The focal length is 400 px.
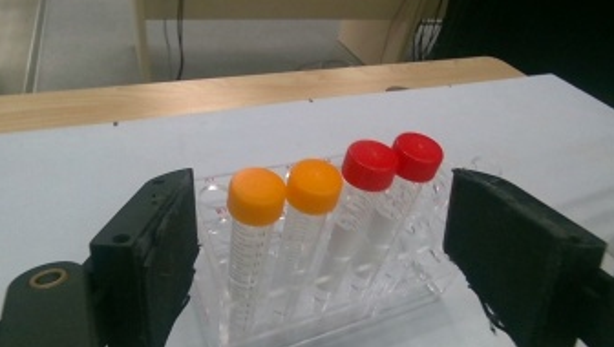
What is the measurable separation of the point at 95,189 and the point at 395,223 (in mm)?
223

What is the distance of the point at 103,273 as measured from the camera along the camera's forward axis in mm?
65

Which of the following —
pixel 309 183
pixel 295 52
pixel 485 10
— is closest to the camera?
pixel 309 183

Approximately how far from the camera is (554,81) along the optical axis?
58.9cm

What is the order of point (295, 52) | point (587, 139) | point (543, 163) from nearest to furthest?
point (543, 163), point (587, 139), point (295, 52)

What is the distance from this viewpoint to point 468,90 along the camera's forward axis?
52.1 cm

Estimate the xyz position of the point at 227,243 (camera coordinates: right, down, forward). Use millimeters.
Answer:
(-37, 33, 183)

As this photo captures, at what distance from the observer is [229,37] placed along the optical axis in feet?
7.241

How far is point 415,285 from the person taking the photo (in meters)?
0.242

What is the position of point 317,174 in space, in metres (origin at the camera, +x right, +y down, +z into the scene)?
(0.004, 0.000, 0.152)

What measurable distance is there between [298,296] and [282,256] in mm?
26

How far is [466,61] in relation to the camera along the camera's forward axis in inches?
25.63

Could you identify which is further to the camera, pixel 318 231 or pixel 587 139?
pixel 587 139

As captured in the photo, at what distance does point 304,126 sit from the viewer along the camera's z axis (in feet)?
1.295

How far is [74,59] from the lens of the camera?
177.0 centimetres

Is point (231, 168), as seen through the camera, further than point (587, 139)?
No

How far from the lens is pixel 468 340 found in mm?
246

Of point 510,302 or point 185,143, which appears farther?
point 185,143

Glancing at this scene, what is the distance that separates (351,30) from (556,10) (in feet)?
4.141

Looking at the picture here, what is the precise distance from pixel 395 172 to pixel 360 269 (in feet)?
0.184

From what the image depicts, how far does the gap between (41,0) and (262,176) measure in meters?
2.764

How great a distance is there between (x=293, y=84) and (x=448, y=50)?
1.180 m

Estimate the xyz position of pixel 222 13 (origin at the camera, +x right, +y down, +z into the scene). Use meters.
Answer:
(-0.316, -0.592, 1.474)
